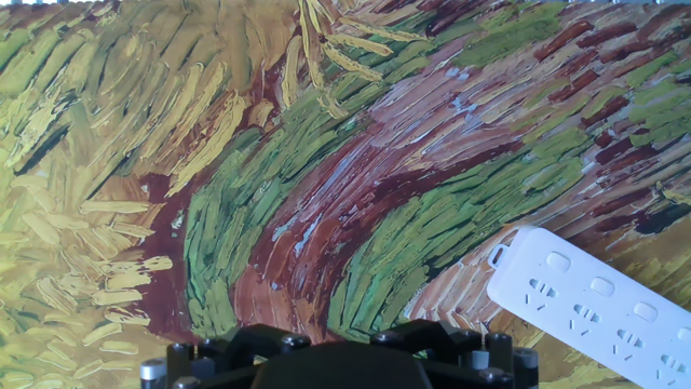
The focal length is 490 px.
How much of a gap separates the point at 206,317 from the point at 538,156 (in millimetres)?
318

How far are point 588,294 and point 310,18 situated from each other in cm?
32.5

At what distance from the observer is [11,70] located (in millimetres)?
416

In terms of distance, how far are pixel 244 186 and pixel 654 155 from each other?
1.175 ft

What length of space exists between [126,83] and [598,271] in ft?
1.39

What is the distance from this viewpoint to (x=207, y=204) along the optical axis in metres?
0.42

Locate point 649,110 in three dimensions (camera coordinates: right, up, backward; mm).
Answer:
(263, 69, -428)

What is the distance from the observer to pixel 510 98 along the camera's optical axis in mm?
425

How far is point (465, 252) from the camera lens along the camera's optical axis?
1.390ft

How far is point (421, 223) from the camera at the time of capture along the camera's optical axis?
1.387 feet

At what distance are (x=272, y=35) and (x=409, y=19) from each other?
119mm

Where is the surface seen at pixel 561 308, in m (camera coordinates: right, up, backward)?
(0.172, -0.096, -0.396)

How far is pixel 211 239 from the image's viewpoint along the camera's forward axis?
1.375ft

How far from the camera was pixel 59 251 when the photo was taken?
1.367 feet

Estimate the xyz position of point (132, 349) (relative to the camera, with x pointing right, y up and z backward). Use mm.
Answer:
(-184, -136, -417)

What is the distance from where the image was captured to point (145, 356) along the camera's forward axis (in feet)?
1.37

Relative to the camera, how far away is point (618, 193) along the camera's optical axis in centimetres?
42.7

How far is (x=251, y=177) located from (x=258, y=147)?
27mm
